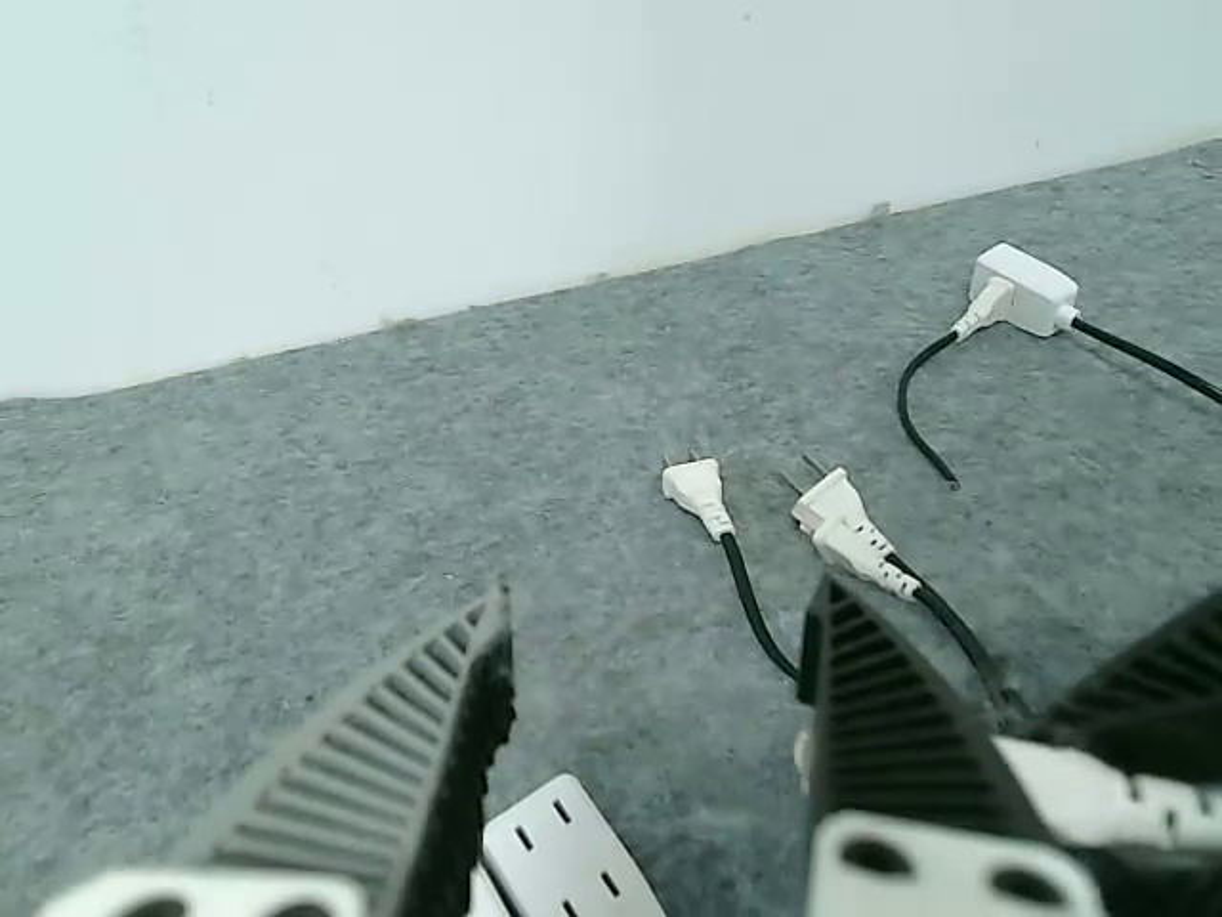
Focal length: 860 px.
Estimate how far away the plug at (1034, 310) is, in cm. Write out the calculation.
Physical size ≈ 4.8 cm
Edges: (971, 287), (1070, 323)
Size in the image = √((1070 - 971)² + (323 - 287)²) = 105 px
Depth = focal length × physical size / size in the image = 860 × 4.8 / 105 = 39.3 cm
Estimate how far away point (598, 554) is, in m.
0.317
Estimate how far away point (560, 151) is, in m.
0.441
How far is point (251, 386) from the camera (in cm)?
40.9
